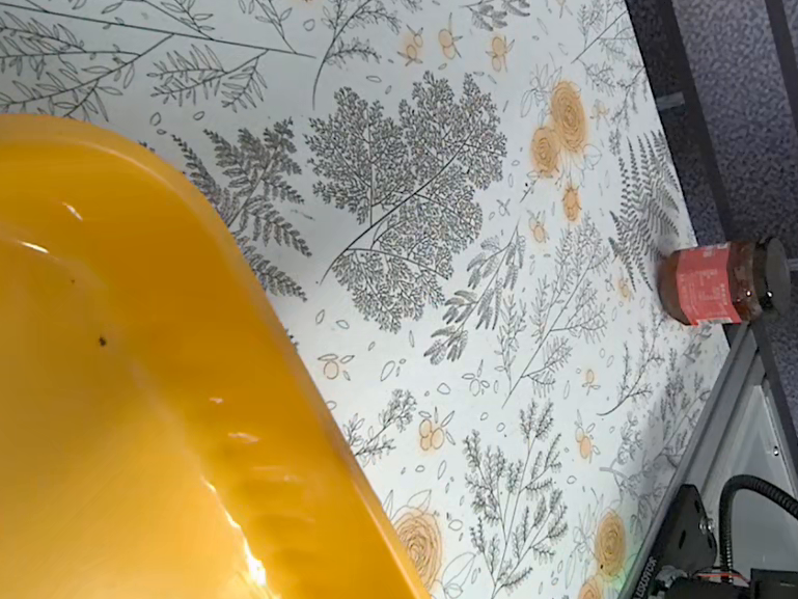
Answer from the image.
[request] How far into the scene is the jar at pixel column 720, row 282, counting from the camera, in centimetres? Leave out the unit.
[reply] 50.7
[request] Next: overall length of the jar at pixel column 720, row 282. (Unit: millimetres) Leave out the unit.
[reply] 92
